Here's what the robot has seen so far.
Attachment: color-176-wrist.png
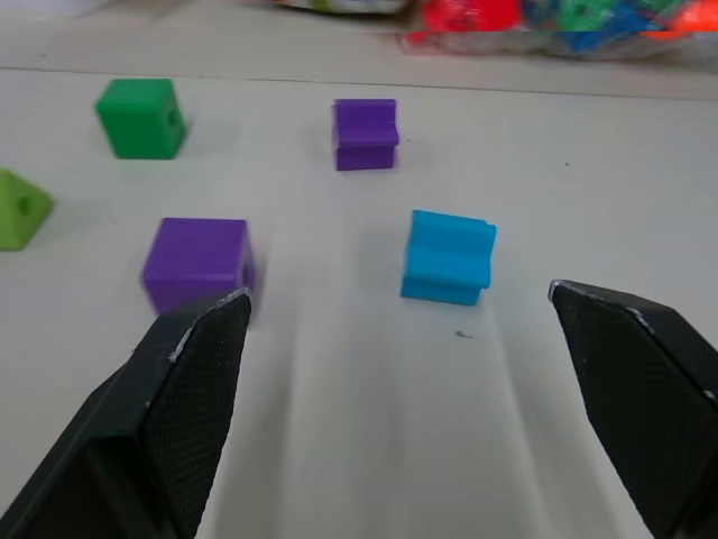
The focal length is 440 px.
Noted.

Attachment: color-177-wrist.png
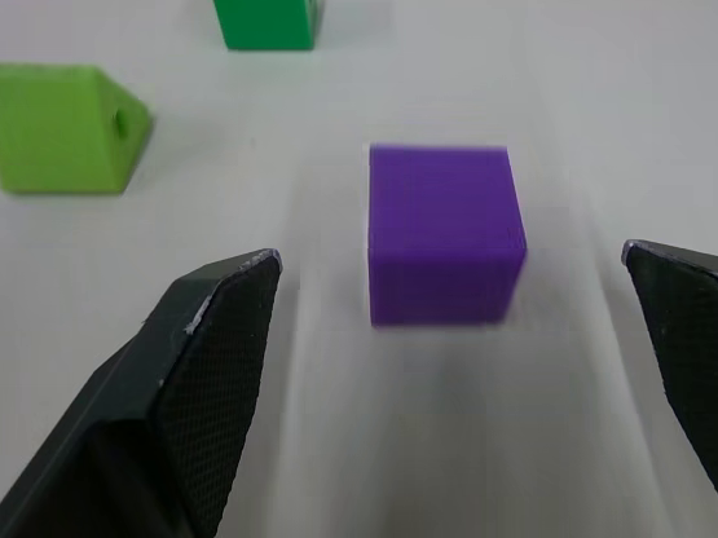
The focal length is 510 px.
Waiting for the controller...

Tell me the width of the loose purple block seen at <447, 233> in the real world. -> ~2.8 cm
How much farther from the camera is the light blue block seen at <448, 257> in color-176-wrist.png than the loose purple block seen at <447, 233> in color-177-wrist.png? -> 7.1 cm
